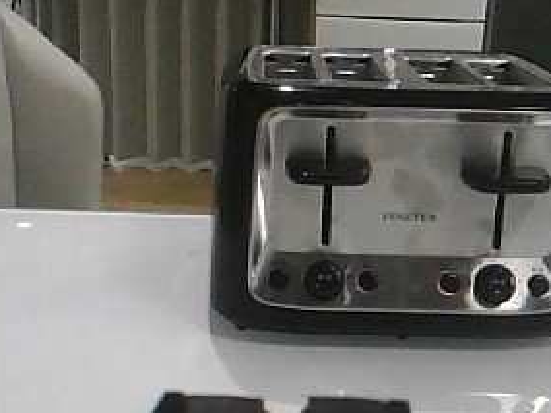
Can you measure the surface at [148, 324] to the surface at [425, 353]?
0.194 m
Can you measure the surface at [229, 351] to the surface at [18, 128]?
1.098 m
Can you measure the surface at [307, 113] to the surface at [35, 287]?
0.269 m
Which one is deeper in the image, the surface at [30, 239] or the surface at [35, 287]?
The surface at [30, 239]
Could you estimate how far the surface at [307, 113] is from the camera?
0.607 m
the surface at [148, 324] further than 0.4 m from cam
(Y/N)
Y
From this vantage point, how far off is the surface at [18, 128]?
1.625 m
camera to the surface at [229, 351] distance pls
0.630 m
